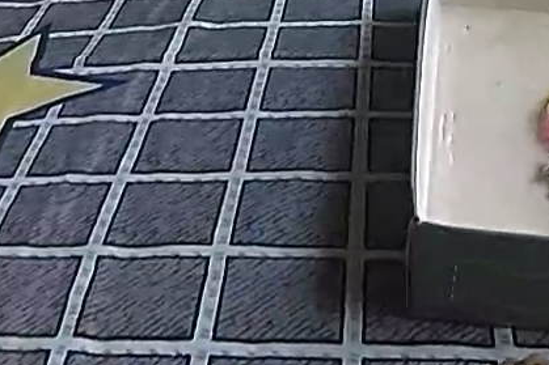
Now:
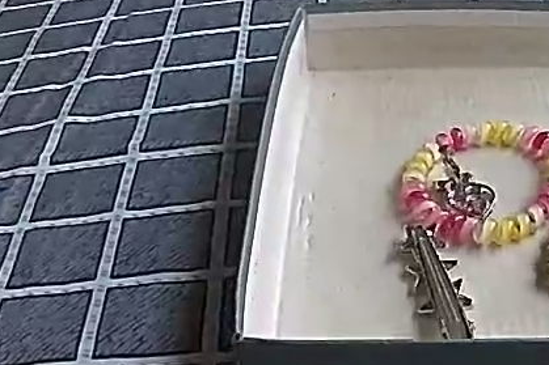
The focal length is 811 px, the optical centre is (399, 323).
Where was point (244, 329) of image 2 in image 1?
[418, 213]
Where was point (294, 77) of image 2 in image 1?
[434, 3]
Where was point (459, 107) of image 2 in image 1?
out of view
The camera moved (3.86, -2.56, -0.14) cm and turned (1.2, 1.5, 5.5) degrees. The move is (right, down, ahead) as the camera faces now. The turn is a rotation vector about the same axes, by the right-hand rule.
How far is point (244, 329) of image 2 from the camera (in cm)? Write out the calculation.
In image 1: (418, 213)
Lens distortion: small
With the camera's turn undone = (418, 213) rotated by (-1.2, -1.5, -5.5) degrees = (387, 230)
Disparity in x = 387 − 244 = 143 px
Pixels from centre = 387 − 399 = -12 px
Depth = (focal length × move right − pixels from centre × move ahead) / disparity = (811 × 3.86 − (-12) × (-0.14)) / 143 = (3130.46 − 1.68) / 143 = 3128.78 / 143 = 21.9 cm
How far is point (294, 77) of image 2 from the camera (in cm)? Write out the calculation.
In image 1: (434, 3)
Lens distortion: too large to triangulate
Depth ≈ 33.4 cm
